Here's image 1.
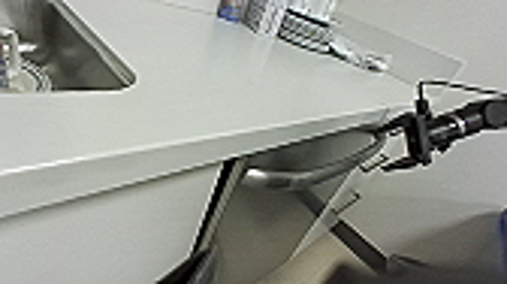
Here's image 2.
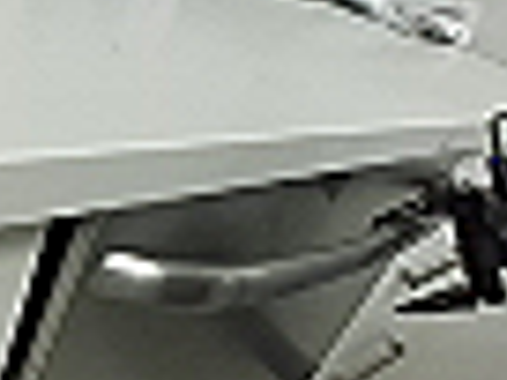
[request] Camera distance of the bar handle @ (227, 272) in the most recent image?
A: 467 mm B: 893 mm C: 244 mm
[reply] A: 467 mm
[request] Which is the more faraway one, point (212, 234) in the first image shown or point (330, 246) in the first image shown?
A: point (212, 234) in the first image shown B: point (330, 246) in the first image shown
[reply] B: point (330, 246) in the first image shown
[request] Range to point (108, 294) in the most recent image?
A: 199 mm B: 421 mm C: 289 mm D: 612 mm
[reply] B: 421 mm
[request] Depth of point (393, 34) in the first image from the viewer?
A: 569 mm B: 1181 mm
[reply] B: 1181 mm
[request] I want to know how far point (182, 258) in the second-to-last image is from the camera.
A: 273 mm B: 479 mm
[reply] B: 479 mm
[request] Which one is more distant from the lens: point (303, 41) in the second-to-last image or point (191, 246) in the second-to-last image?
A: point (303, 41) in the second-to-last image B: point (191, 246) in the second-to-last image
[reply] A: point (303, 41) in the second-to-last image
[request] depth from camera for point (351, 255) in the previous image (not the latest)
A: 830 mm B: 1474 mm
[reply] B: 1474 mm
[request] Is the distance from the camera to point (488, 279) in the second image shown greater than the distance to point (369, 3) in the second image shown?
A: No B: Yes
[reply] A: No
